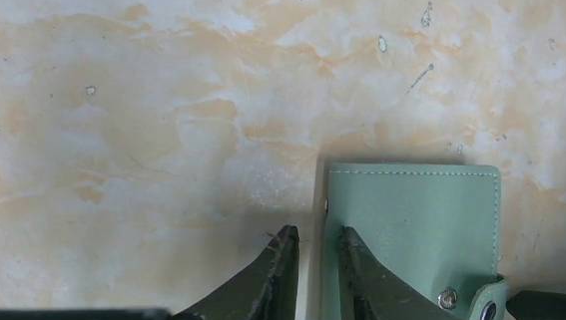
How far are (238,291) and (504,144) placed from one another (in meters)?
0.16

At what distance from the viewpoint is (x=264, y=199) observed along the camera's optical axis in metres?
0.15

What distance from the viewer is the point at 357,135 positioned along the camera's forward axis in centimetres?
16.2

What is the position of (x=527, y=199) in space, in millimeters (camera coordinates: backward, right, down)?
(-201, 120, 19)

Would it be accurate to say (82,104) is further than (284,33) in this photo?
No

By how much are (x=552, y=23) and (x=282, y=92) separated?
0.485 ft

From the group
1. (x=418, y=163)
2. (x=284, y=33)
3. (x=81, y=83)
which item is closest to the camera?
(x=81, y=83)

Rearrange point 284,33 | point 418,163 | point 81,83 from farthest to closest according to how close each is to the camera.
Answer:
point 418,163 > point 284,33 > point 81,83

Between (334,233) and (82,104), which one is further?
(334,233)

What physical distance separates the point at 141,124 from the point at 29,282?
0.177ft

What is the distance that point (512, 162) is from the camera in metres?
0.20

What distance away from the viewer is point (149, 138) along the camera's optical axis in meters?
0.13

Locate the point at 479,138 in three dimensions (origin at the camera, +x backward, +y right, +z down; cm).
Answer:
(-18.7, 8.8, -1.0)

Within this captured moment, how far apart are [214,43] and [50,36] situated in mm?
45

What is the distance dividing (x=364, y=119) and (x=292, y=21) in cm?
4.4

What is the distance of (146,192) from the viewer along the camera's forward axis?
0.13 meters

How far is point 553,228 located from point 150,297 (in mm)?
196

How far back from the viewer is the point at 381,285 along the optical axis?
3.58 inches

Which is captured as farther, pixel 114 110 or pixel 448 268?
pixel 448 268

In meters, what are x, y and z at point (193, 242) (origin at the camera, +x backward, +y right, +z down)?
(-0.140, -0.029, 0.027)

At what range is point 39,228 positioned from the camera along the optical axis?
0.12 metres

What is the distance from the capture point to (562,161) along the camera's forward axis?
8.29 inches

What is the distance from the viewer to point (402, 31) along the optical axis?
0.551ft
